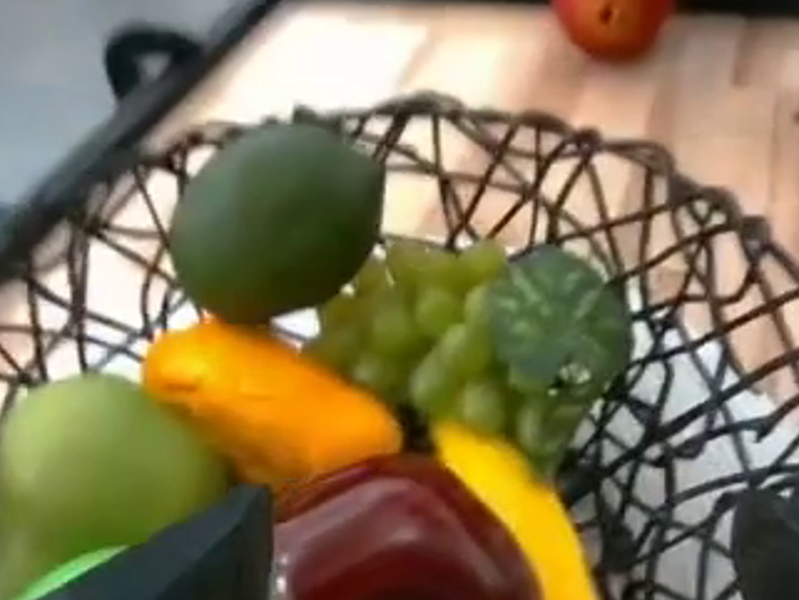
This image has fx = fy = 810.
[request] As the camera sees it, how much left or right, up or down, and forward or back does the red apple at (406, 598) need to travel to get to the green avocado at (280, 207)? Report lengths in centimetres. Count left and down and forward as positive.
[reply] +4.8, -11.0, +10.2
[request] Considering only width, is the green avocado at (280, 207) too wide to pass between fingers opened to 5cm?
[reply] yes
